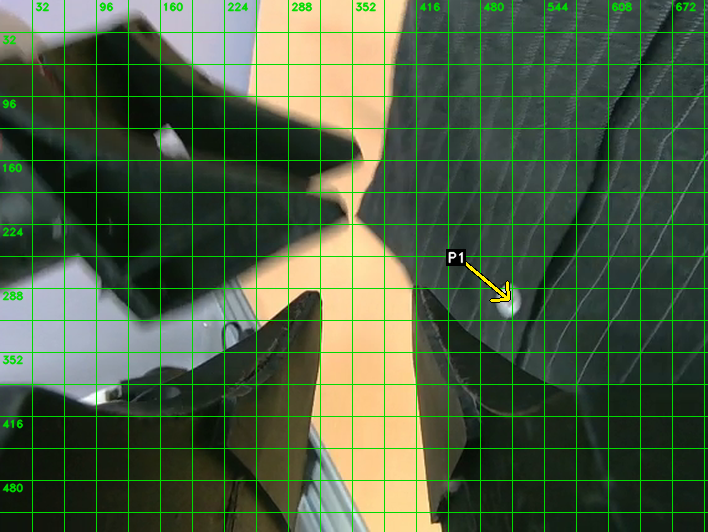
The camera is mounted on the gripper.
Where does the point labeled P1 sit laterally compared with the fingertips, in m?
right by 0.066
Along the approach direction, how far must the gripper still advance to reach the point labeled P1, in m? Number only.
0.049
